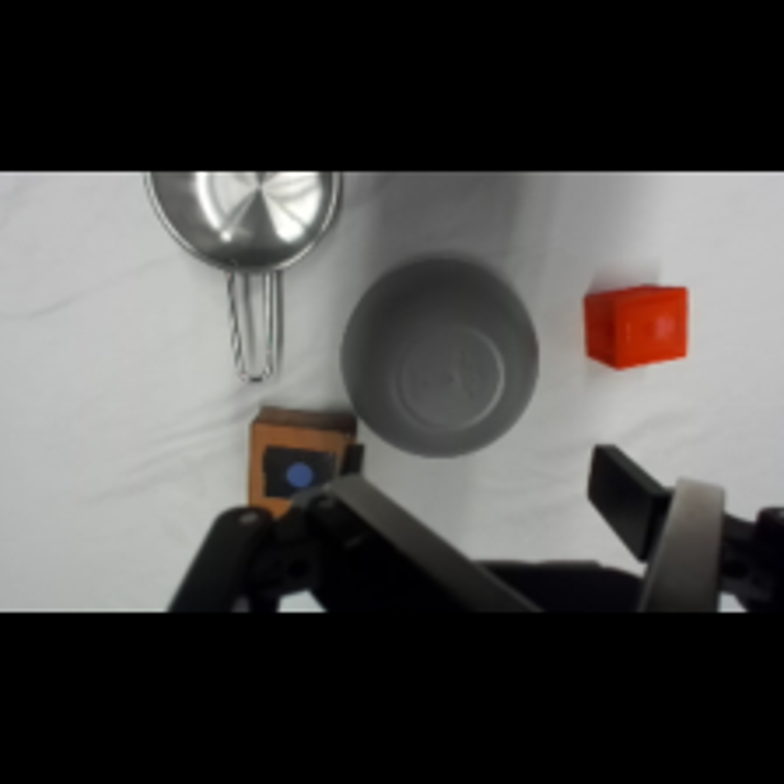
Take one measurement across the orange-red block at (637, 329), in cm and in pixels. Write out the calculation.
True span ≈ 6.3 cm
Opposite edges: (637, 288), (637, 365)
Span in pixels = 365 − 288 = 77 px
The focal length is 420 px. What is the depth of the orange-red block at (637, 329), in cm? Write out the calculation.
Depth = focal length × true span ÷ span in pixels = 420 × 6.3 ÷ 77 = 34.4 cm
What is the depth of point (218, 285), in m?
0.365
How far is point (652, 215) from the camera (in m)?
0.368
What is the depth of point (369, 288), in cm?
37.2
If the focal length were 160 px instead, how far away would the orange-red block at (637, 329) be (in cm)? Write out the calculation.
Depth = focal length × true span ÷ span in pixels = 160 × 6.3 ÷ 77 = 13.1 cm
